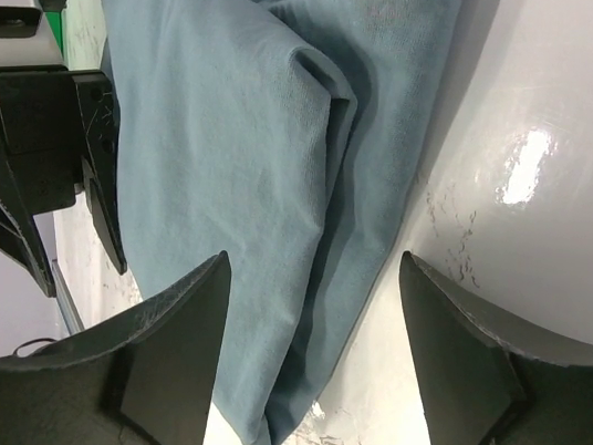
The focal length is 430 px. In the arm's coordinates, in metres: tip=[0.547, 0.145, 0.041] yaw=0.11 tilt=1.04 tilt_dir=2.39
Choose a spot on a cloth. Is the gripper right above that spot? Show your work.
Cloth: at (276, 65)
Going straight down, the gripper lands at: (353, 256)
Gap right in the picture ≈ -0.007 m
Gap up in the picture ≈ 0.066 m
Picture right, in the arm's axes = (cos(yaw), sin(yaw)) = (cos(0.11), sin(0.11)) = (0.994, 0.110)
Picture up, in the arm's axes = (-sin(yaw), cos(yaw)) = (-0.110, 0.994)
Move = gap right * picture right + gap up * picture up = -0.007 * (0.994, 0.110) + 0.066 * (-0.110, 0.994) = (-0.014, 0.065) m
Goal = tip + move = (0.547, 0.145) + (-0.014, 0.065) = (0.533, 0.210) m
Distance to move = sqrt((-0.014)^2 + 0.065^2) = 0.066 m
Lined up (within 0.02 m)? 0.066 >= 0.02, so no
